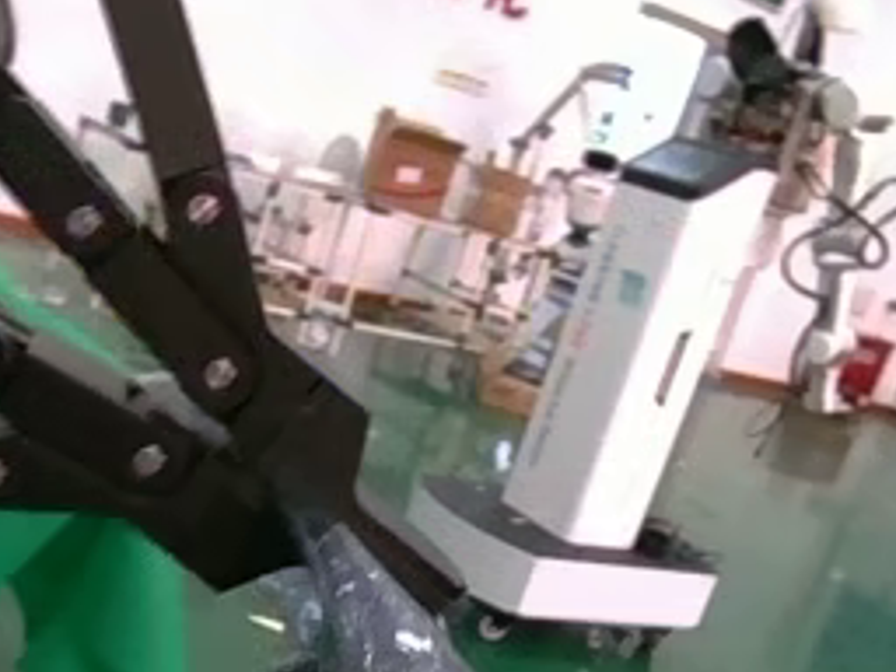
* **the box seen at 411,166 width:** 0.37 m.
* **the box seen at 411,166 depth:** 5.73 m.
